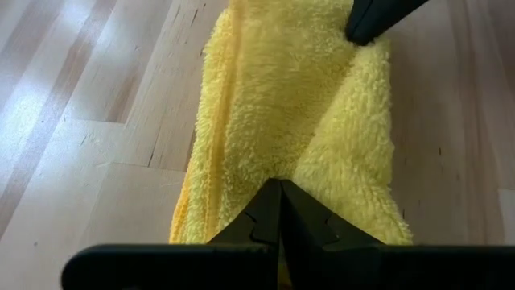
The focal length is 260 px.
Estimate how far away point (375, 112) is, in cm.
9.9
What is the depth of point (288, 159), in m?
0.102
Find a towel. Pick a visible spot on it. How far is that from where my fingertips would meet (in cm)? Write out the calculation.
Where the fingertips would meet: at (283, 192), depth ≈ 11.0 cm
Towel: at (294, 115), depth ≈ 10.5 cm
Ahead = object depth - fingertip depth = 10.5 - 11.0 = -0.5 cm
Right of the fingertips ≈ 0.4 cm
Down from the fingertips ≈ -3.2 cm
Distance = √(ahead² + right² + down²) = √((-0.5)² + 0.4² + (-3.2)²) = 3.3 cm
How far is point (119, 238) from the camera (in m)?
0.114
